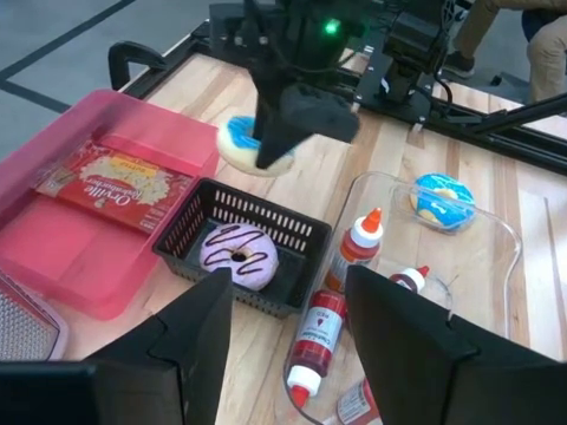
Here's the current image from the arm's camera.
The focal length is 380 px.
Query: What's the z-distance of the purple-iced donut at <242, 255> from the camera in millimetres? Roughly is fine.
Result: Approx. 407 mm
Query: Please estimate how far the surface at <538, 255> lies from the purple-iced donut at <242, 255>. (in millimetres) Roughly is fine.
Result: Approx. 403 mm
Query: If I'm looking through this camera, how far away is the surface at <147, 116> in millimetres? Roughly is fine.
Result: Approx. 490 mm
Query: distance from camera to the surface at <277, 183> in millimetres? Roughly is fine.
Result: Approx. 527 mm
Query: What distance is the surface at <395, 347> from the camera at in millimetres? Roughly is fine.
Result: Approx. 79 mm
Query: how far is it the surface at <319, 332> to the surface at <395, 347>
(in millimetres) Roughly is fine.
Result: Approx. 292 mm
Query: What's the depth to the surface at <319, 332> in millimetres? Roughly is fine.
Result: Approx. 358 mm
